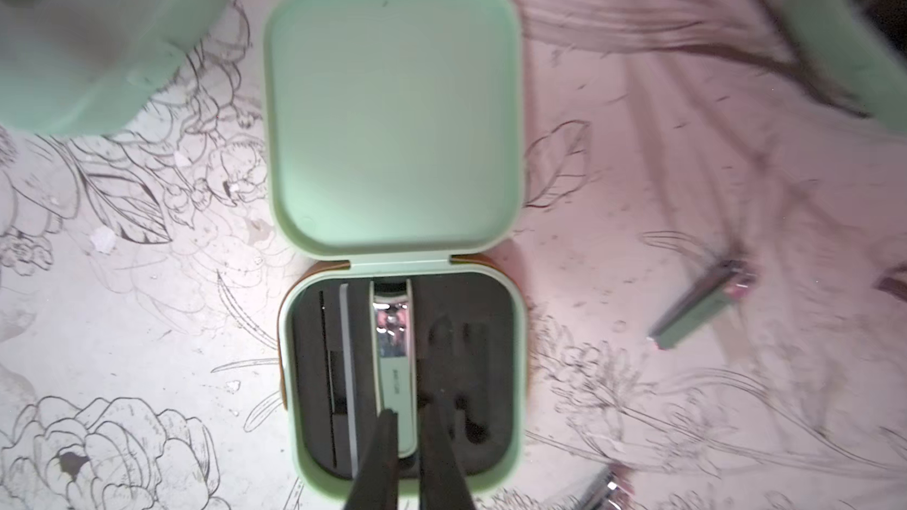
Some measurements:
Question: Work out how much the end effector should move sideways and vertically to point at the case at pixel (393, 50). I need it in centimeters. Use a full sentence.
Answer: The planar move that aligns the end effector with the case at pixel (393, 50) is 0.8 cm left and 7.8 cm up.

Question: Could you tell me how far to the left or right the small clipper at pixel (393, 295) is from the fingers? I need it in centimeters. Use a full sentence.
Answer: Laterally, the small clipper at pixel (393, 295) lies away from the gripper tips by 0.8 cm left.

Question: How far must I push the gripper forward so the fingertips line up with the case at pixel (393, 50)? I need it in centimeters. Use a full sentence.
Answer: In the gripper's forward direction, the gap from the tips to the case at pixel (393, 50) measures 10.9 cm.

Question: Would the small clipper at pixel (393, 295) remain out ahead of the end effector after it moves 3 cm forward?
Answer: yes

